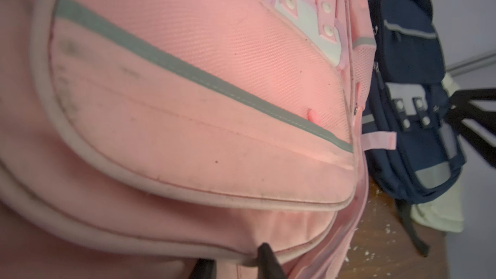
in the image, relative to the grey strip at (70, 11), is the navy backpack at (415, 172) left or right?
Right
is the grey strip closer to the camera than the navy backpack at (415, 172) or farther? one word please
Closer
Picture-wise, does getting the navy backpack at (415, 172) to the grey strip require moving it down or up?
Up
